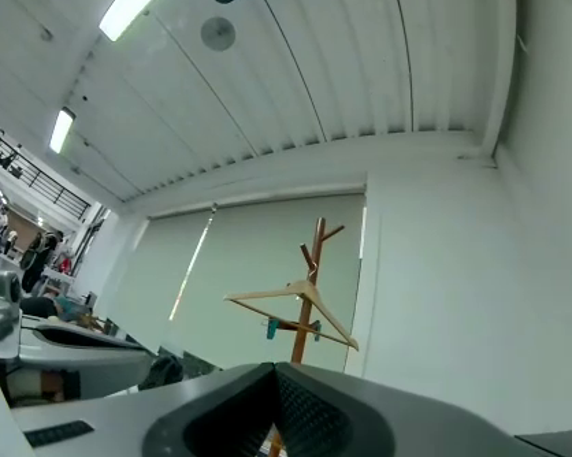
- the spot at (361, 185) camera range (centimeters): 168
- the spot at (424, 140) or the spot at (418, 323) nearer camera: spot at (418, 323)
- the spot at (127, 108) z-depth (centimeters): 181
- farther object (the spot at (233, 225) | the spot at (398, 368)): spot at (233, 225)
- the spot at (97, 301) z distance from camera (centimeters): 251
